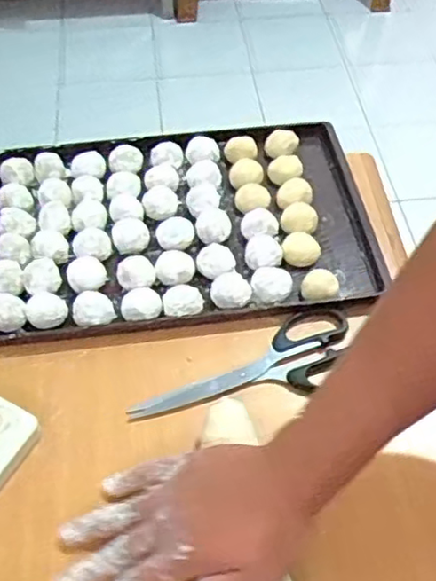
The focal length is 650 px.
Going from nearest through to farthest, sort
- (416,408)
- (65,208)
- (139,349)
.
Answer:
1. (416,408)
2. (139,349)
3. (65,208)

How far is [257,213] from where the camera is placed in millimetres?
635

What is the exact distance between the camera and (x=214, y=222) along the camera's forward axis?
0.639 meters

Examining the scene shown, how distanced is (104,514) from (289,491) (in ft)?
0.459

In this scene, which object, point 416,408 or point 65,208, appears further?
point 65,208

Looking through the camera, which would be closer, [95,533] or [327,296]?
[95,533]

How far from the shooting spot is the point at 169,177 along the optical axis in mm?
688

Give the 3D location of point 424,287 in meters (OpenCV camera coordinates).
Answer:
(0.127, -0.002, 0.399)

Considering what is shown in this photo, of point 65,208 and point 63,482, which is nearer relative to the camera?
point 63,482

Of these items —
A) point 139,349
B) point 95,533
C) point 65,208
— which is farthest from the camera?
point 65,208

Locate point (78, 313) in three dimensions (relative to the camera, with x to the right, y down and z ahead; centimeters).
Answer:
(-12.1, 2.0, 56.9)

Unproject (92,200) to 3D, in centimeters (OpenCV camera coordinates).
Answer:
(-12.6, -9.1, 65.4)

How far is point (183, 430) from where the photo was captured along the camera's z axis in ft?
1.756

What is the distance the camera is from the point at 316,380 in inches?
21.75

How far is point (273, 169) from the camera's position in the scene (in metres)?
0.688

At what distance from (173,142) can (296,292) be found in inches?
8.81

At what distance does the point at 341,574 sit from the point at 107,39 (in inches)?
81.83

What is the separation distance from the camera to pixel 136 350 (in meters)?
0.575

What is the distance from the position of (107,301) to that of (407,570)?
1.070 ft

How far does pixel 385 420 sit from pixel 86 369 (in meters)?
0.262

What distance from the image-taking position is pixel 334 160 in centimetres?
70.6

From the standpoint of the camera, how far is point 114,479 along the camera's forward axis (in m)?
0.492

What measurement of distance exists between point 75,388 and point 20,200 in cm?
21.6
